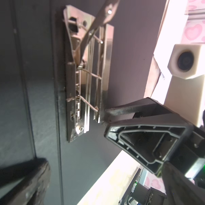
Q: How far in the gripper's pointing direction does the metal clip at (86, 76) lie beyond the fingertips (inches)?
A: 1.5
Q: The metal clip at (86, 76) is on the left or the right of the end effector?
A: left
